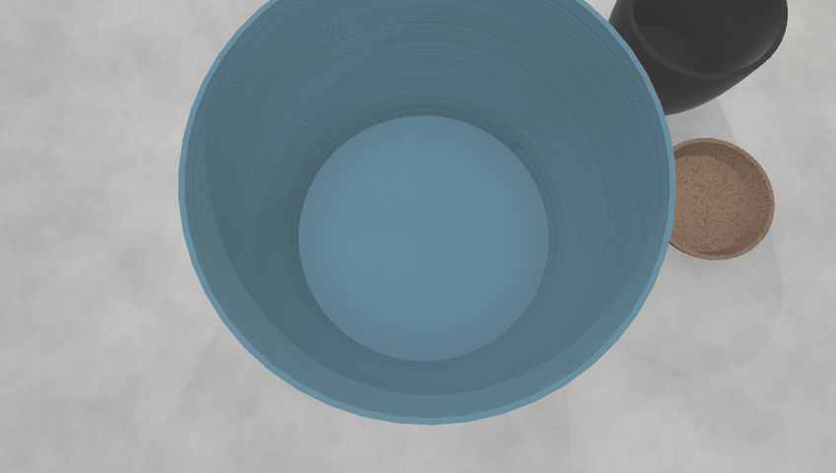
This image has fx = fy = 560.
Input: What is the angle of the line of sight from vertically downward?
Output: 11 degrees
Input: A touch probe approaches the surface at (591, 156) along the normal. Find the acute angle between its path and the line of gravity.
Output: 84 degrees
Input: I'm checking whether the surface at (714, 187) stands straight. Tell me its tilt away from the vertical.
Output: 90 degrees
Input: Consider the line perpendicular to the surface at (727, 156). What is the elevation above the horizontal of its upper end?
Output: 22 degrees
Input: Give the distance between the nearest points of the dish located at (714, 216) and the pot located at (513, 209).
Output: 0.07 m
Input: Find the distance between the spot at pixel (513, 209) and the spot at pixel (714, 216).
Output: 0.16 m
